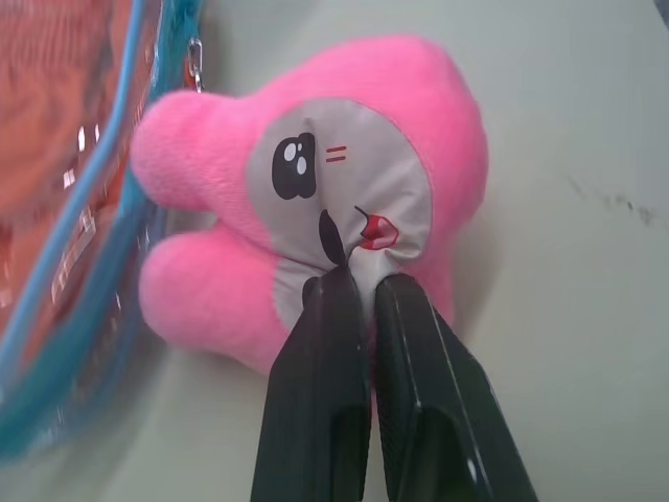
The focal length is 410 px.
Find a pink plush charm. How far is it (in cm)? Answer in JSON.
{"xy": [351, 162], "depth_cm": 9.1}
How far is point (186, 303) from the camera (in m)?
0.11
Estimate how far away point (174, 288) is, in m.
0.11
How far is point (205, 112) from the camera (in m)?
0.11
